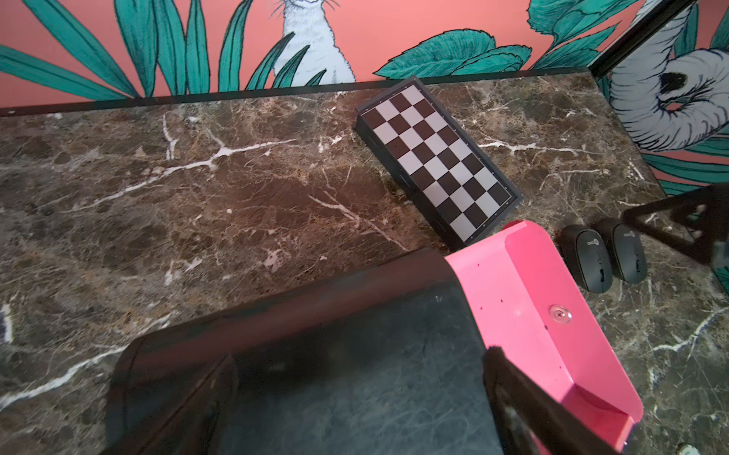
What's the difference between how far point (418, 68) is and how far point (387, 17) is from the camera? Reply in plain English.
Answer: The gap is 3.8 inches.
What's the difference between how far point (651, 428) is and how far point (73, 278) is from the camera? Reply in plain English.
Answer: The gap is 2.0 inches.
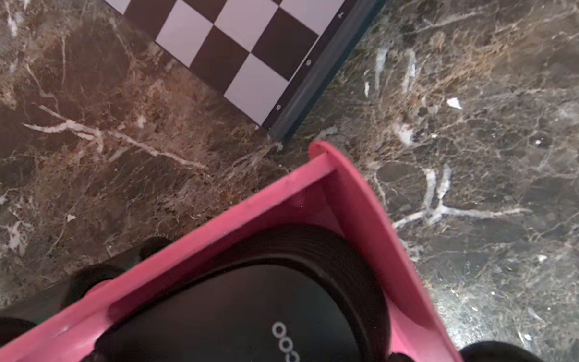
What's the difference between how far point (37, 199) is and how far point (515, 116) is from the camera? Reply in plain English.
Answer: The gap is 1.7 inches.
